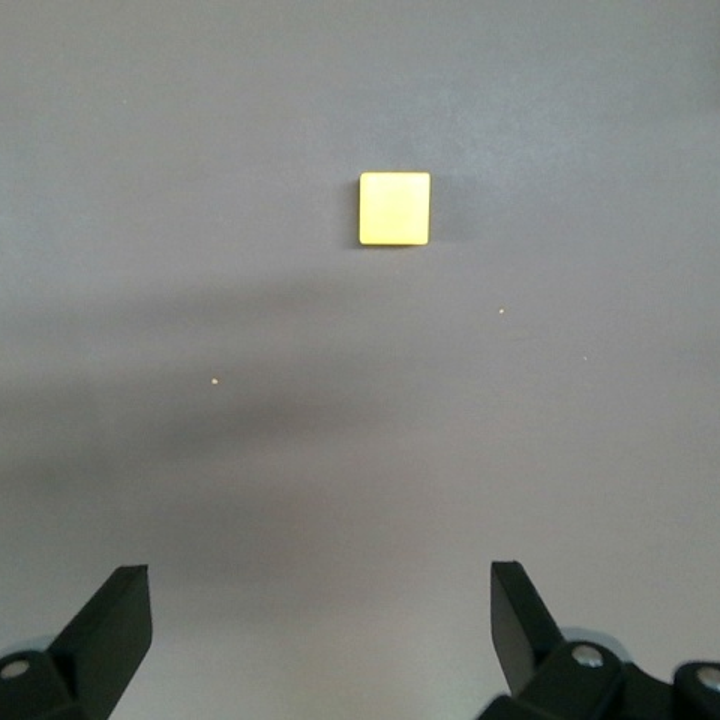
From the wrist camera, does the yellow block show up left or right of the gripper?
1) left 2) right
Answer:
2
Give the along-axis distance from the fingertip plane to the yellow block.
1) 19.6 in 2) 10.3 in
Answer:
2
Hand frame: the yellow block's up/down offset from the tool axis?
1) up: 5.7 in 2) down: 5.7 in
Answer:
1
